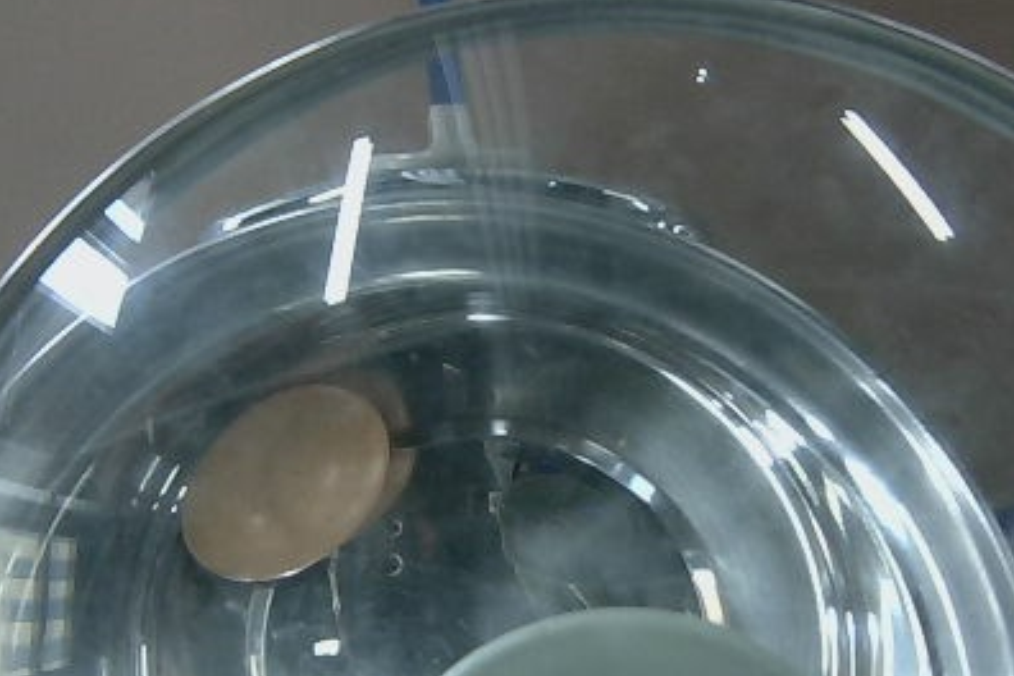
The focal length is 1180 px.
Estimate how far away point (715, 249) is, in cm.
23.7
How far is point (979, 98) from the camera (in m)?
0.201
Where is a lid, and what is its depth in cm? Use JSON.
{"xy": [733, 311], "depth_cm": 24.2}
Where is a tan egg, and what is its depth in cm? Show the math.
Position in the image: (288, 480)
Endpoints: (199, 563), (372, 407)
Size in pixels = √((372 - 199)² + (563 - 407)²) = 233 px
Physical size ≈ 5.1 cm
Depth = focal length × physical size / size in pixels = 1180 × 5.1 / 233 = 25.8 cm
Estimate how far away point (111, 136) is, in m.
0.364
